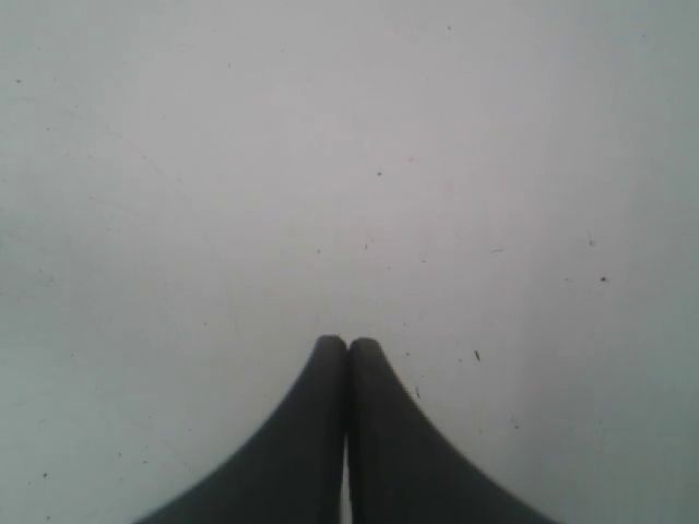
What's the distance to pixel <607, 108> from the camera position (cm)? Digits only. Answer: 29.0
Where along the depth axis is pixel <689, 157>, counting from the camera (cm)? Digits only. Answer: 28.6
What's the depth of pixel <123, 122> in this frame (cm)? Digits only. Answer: 27.8
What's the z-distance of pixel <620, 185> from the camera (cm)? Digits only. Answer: 28.1
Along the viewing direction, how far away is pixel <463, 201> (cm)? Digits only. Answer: 27.6
